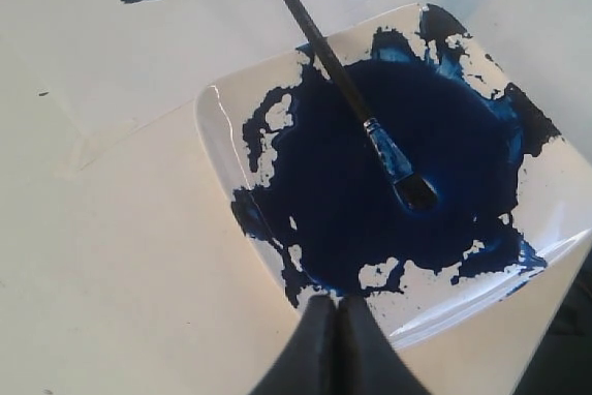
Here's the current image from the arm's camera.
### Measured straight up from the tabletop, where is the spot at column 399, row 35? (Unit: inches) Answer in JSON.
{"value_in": 0.6}

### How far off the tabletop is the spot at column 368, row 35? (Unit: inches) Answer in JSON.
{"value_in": 0.6}

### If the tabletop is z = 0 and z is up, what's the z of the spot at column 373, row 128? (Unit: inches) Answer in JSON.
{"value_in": 0.7}

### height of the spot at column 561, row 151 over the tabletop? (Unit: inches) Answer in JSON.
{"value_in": 0.8}

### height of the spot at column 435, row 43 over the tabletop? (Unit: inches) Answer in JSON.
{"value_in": 0.6}

